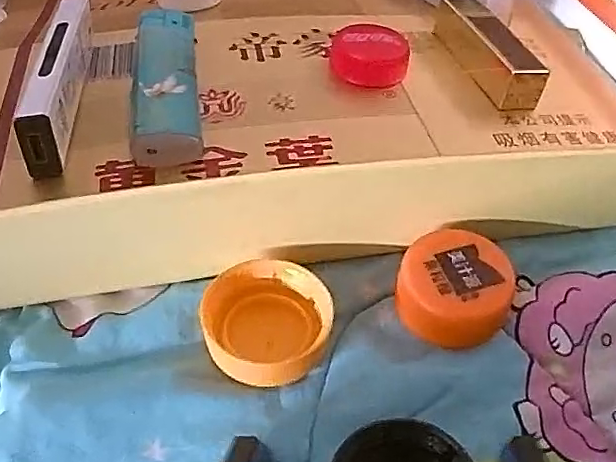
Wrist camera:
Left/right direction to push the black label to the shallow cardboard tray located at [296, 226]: left.
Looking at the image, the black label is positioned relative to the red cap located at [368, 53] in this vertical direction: down.
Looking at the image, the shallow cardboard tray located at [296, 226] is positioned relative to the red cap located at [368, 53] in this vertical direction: down.
